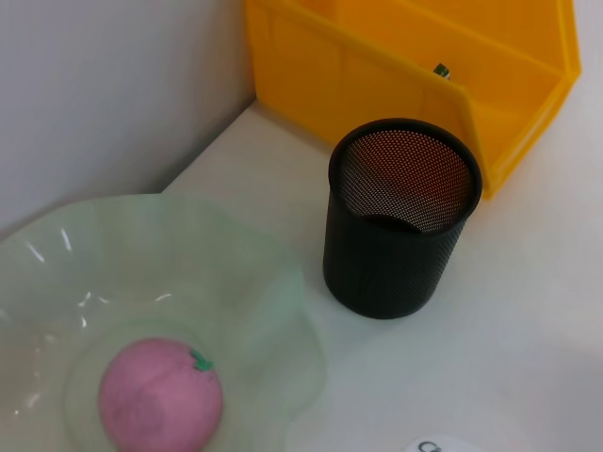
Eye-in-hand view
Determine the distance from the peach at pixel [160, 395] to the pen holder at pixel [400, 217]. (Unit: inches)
They're about 8.1 inches apart.
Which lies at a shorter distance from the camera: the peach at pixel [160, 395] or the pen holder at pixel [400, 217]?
The peach is closest.
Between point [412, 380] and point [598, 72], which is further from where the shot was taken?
Point [598, 72] is deeper.
